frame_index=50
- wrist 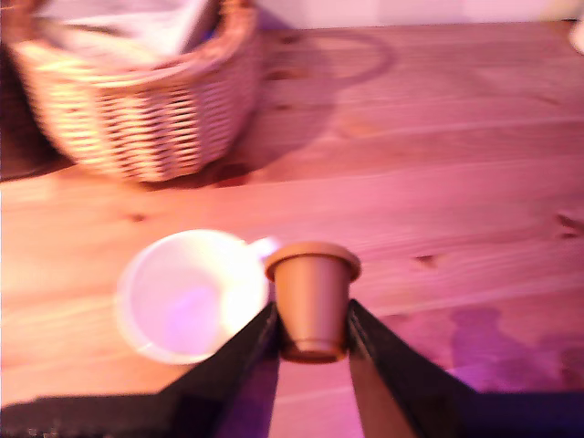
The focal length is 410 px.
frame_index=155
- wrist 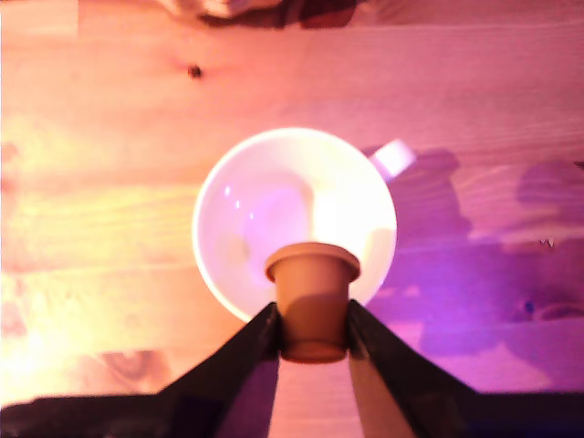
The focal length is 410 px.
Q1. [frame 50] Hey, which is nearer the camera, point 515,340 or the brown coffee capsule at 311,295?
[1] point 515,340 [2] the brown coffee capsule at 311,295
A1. 2

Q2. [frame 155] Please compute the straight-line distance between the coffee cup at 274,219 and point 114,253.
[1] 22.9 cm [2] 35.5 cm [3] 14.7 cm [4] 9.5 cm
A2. 4

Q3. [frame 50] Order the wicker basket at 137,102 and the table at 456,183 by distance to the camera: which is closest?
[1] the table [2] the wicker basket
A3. 2

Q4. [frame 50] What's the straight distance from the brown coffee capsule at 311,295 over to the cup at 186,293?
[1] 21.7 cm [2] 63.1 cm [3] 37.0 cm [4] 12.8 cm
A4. 1

